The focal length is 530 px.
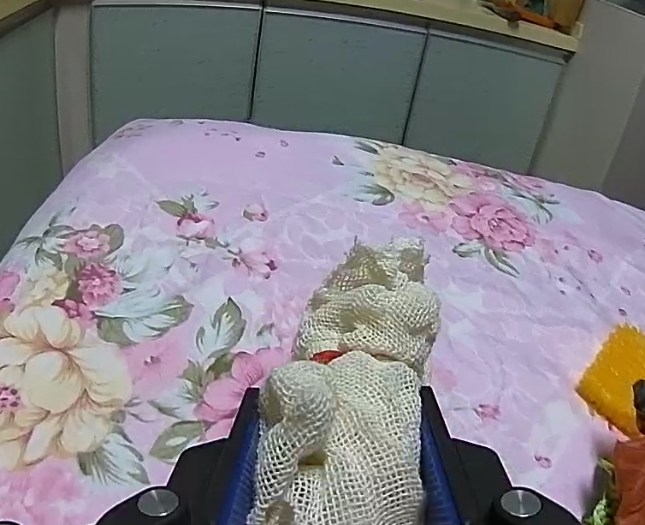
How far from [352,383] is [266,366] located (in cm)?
17.7

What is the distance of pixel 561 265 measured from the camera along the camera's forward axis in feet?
1.349

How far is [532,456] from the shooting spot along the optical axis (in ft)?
0.833

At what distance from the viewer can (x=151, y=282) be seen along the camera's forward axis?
0.312 meters

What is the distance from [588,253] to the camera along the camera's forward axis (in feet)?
1.400

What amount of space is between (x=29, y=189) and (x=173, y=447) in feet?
2.891

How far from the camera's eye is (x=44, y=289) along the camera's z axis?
0.287m

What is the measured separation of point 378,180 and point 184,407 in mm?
279

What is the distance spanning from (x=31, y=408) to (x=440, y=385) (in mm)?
220

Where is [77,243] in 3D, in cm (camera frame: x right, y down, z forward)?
(-16.2, -1.3, 32.3)

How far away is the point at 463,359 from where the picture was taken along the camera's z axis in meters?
0.306

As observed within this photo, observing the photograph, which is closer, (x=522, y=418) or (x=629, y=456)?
(x=629, y=456)

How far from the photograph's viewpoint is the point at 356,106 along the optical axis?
3.825ft

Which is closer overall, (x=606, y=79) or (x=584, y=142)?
(x=606, y=79)

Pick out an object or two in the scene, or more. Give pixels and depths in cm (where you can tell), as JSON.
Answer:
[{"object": "cream mesh bag", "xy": [347, 462]}, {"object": "pink floral cloth", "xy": [247, 237], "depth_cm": 36.3}]

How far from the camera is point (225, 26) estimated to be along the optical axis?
3.317ft

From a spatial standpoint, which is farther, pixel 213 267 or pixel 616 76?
pixel 616 76

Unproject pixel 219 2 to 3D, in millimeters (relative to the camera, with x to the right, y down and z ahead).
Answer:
(-213, -533, 980)
